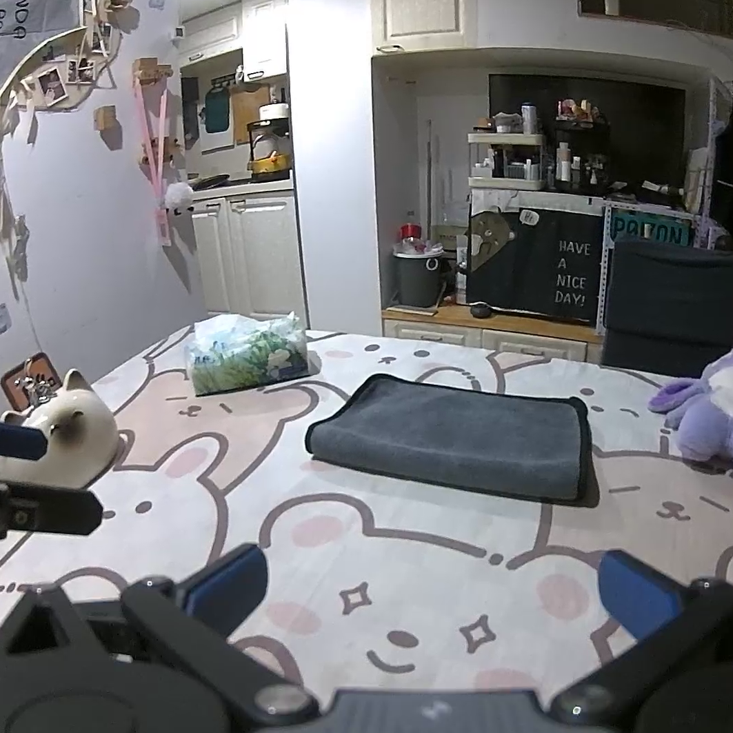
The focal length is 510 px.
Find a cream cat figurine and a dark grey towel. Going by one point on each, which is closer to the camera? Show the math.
Cream cat figurine: at (75, 421), depth ≈ 49.5 cm
Dark grey towel: at (511, 446), depth ≈ 55.6 cm
Compare the depths: 49.5 < 55.6
Closer: cream cat figurine
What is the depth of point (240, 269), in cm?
263.6
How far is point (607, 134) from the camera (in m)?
1.912
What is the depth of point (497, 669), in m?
0.341
